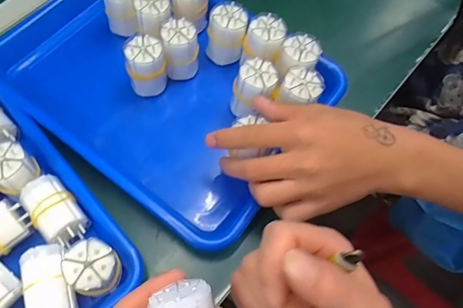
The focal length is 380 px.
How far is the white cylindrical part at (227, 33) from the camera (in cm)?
41.8
